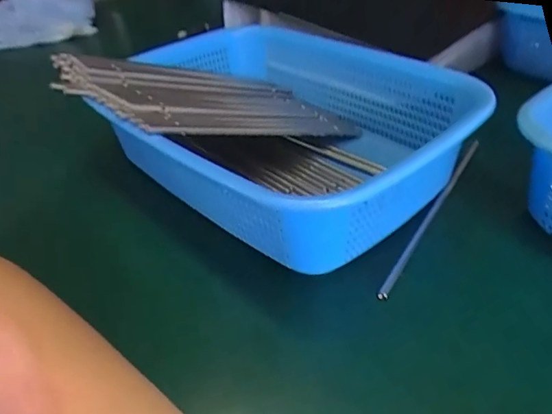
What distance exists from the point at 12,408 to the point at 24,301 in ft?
0.171

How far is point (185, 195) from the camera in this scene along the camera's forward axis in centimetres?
33.4

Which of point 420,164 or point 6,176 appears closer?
point 420,164

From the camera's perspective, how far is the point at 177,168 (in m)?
0.296

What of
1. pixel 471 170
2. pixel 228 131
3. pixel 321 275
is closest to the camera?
pixel 321 275

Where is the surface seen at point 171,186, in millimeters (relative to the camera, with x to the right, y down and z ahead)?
(-74, -14, 341)

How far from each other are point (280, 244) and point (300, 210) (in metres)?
0.048

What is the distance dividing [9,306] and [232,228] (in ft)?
0.461

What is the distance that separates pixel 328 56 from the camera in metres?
0.394

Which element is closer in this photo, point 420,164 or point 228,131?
point 420,164

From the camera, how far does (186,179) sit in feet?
0.994

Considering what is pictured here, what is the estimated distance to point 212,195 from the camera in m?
0.293

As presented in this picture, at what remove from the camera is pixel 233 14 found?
70.0 cm

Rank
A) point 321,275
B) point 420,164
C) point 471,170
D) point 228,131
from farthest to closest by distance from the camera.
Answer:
point 471,170 > point 228,131 > point 321,275 > point 420,164

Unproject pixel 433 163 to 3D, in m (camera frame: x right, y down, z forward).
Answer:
(0.090, -0.025, 0.274)

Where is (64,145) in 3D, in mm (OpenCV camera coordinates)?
(-215, -62, 485)

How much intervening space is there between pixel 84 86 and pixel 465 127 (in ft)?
0.848

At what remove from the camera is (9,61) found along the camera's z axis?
55.3 centimetres

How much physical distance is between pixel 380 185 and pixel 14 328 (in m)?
0.187

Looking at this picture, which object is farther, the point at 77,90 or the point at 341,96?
the point at 341,96

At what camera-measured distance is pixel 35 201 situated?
622 mm

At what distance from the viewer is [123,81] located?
1.159 ft

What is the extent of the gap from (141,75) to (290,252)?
18.2 centimetres
